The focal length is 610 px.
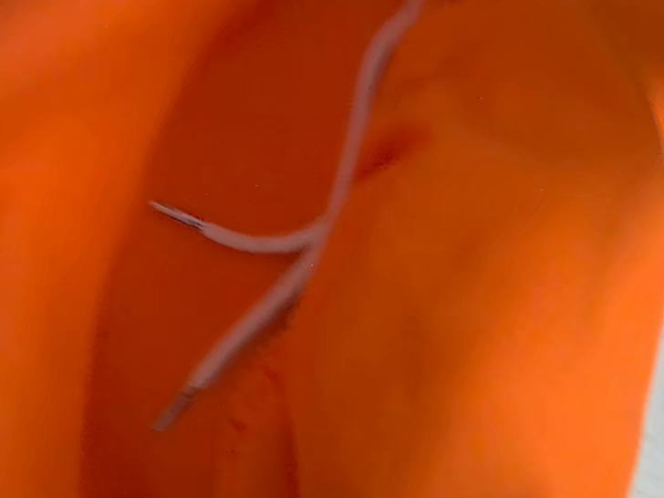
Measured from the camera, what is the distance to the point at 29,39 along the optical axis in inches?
5.88

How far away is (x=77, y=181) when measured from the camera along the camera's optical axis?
16.1 cm

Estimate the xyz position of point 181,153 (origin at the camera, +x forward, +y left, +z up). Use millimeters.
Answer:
(173, 44, 26)

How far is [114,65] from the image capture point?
16.3cm

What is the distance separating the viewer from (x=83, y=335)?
16.0 cm

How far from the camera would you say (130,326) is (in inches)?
6.42

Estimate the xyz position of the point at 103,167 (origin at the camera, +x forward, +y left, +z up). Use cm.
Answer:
(16.5, 6.4, 2.1)

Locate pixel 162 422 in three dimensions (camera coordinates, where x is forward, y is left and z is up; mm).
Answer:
(159, 45, -43)

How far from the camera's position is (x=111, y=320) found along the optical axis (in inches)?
6.41

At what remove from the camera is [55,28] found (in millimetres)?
152

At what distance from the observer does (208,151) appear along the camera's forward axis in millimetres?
174

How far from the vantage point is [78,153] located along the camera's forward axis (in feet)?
0.528
